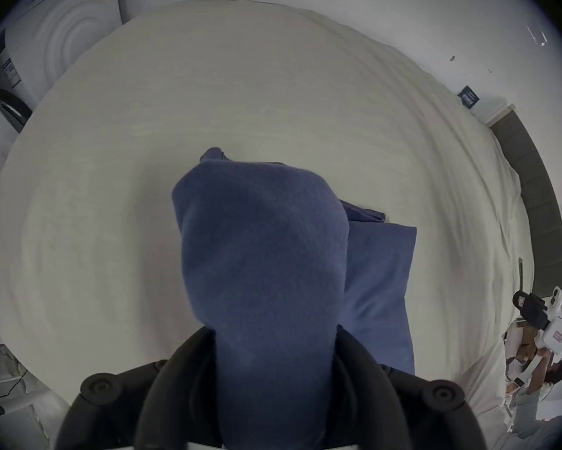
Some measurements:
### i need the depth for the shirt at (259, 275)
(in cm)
7 centimetres

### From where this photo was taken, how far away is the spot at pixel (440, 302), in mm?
198 millimetres

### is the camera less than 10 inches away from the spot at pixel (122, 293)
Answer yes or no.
Yes

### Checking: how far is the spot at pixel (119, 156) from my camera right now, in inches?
6 inches

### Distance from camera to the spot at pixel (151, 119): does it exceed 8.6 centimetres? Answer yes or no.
Yes

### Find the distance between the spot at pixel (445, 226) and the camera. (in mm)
234 millimetres

